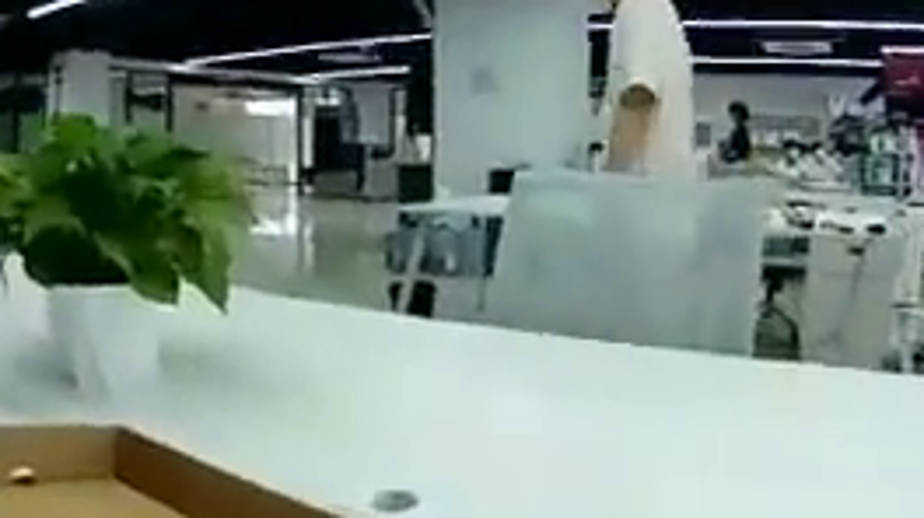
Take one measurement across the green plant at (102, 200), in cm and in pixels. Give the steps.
Real size ≈ 18.6 cm
Endpoints: (89, 285), (113, 129)
Size in the image = √((113 - 89)² + (285 - 129)²) = 158 px
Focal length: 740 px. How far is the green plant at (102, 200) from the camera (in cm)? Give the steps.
Depth = focal length × real size / size in the image = 740 × 18.6 / 158 = 87.1 cm
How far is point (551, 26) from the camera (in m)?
5.442
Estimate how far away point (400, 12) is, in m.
5.053
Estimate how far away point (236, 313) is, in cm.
125.4
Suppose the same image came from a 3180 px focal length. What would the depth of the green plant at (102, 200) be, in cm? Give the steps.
Depth = focal length × real size / size in the image = 3180 × 18.6 / 158 = 374.4 cm
